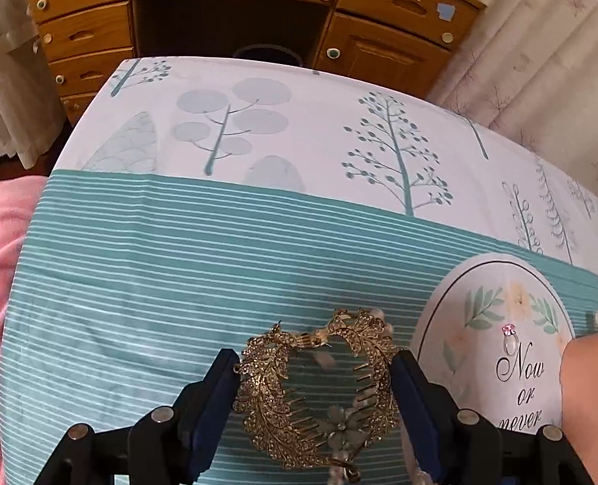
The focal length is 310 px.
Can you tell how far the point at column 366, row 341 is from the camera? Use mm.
116 millimetres
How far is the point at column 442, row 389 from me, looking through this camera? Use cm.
7.7 centimetres
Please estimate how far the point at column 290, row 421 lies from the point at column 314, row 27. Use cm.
84.2 centimetres
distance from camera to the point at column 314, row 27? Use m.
0.651 metres
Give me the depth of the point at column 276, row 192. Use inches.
6.9 inches
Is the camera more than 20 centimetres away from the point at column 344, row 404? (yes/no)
no
